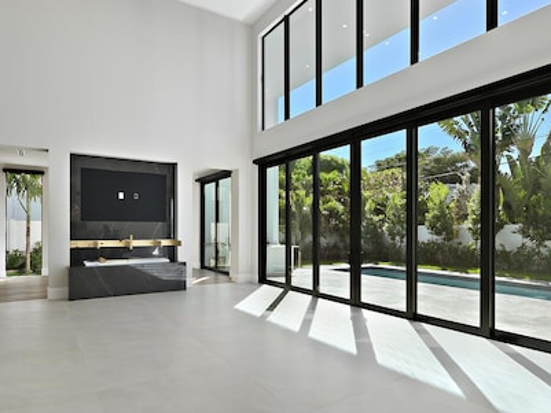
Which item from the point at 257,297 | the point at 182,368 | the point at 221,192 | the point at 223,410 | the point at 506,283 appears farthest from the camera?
the point at 221,192

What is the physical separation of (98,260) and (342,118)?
16.6 ft

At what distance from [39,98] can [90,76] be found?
99 cm

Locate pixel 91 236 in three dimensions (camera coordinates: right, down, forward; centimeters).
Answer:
(-343, 58, 756)

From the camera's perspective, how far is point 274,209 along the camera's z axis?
8863 mm

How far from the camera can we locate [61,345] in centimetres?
411

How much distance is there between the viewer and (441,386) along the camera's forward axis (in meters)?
3.07

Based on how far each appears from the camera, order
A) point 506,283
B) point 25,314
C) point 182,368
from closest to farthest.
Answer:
1. point 182,368
2. point 506,283
3. point 25,314

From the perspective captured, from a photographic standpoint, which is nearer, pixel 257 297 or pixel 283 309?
pixel 283 309

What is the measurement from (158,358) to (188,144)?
5732mm

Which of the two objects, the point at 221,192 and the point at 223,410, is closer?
the point at 223,410

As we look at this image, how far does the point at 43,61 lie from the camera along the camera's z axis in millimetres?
7284

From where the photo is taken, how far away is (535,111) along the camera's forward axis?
4322mm

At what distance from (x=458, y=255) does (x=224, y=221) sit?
7307 millimetres

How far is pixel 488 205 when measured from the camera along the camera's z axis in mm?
4581

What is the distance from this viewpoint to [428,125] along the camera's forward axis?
539cm

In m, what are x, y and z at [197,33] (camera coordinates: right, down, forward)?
(-1.66, -3.62, 9.00)

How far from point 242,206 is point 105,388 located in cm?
645

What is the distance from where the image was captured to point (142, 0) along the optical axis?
8314 mm

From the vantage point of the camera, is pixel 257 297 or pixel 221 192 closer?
pixel 257 297

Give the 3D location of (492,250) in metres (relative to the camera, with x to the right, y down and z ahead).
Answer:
(2.34, 0.49, 4.52)

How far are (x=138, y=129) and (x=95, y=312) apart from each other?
149 inches

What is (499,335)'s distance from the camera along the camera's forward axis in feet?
14.3
